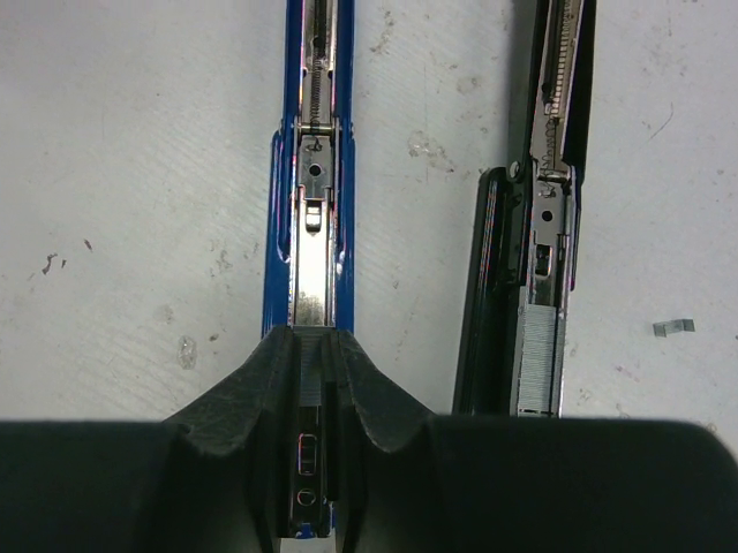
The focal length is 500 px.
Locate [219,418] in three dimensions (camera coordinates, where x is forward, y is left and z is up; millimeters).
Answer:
(78, 24, -23)

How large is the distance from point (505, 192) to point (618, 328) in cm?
7.5

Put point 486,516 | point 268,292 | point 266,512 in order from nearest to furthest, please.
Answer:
point 486,516 < point 266,512 < point 268,292

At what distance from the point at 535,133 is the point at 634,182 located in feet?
0.20

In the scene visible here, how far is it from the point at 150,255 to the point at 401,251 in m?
0.10

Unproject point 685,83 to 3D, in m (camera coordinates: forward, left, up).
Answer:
(0.221, -0.132, 0.081)

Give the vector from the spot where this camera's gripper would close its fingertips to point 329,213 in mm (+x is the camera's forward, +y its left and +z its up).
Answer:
(18, -4, 39)

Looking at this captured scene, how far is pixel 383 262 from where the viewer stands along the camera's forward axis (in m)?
0.20

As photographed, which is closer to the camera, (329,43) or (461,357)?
(329,43)

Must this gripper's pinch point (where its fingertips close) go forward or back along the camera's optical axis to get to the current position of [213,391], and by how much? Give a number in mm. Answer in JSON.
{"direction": "back", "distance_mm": 56}

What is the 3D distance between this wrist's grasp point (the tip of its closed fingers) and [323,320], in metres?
0.01

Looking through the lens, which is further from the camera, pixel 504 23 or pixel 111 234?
pixel 504 23

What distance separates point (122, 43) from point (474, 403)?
0.19 metres

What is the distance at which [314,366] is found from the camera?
153mm

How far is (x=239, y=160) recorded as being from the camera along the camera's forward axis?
0.19 m

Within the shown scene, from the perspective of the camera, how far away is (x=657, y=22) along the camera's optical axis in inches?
8.70

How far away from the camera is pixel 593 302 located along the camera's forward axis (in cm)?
21.0

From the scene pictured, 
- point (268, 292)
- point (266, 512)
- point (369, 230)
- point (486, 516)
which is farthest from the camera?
point (369, 230)

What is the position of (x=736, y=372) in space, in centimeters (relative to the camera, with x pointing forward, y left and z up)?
(21.8, -14.9, -3.9)

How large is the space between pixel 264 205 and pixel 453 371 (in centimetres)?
9.8

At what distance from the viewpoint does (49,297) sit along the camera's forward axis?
178 mm

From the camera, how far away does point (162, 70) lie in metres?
0.19

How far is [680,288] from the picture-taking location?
0.709ft

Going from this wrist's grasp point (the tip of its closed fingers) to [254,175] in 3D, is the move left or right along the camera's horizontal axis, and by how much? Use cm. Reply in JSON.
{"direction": "left", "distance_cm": 2.7}

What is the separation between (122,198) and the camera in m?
0.18

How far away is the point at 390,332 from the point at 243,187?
0.264 feet

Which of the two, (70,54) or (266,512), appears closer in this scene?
(266,512)
